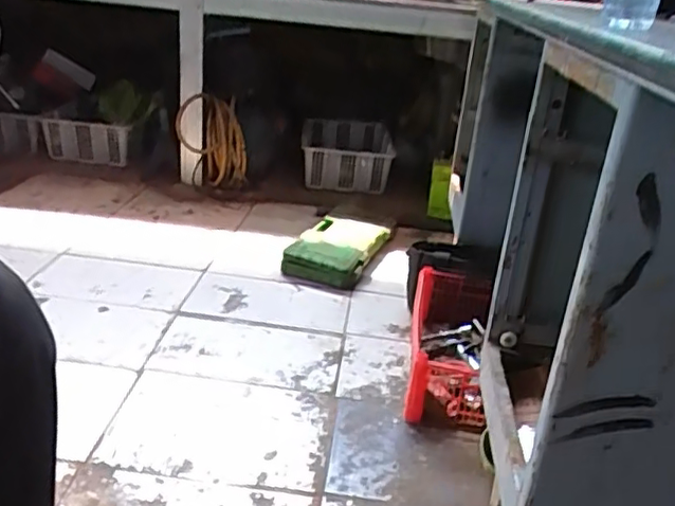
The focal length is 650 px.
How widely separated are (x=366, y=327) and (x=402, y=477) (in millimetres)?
489

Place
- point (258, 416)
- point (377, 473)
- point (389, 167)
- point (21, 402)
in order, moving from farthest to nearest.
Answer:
point (389, 167) → point (258, 416) → point (377, 473) → point (21, 402)

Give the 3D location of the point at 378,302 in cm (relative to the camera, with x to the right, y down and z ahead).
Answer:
(10.3, 12.5, 164.7)

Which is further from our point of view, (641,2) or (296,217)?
(296,217)

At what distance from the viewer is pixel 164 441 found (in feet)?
3.727

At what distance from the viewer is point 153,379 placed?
4.254 feet

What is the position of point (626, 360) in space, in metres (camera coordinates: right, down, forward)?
(0.290, 0.108, 0.651)

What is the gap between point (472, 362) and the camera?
136.9 centimetres

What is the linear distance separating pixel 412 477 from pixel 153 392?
519 mm

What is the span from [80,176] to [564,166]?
1816mm

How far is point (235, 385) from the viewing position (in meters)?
1.277

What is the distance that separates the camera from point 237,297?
1.598 metres

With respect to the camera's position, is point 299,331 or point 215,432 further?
point 299,331

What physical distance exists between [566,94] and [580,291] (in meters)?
0.380

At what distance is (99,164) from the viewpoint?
7.769ft

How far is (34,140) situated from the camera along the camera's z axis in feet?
7.748

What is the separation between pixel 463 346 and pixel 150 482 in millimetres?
709

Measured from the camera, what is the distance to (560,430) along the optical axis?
0.688 m

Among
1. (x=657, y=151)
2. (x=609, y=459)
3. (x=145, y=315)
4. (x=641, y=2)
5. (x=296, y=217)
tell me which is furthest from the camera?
(x=296, y=217)

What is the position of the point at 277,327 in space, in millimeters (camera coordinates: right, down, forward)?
(-139, 173, 1505)

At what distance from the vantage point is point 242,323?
1.506 m

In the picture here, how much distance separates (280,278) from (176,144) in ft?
2.483

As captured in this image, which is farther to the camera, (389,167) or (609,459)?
(389,167)
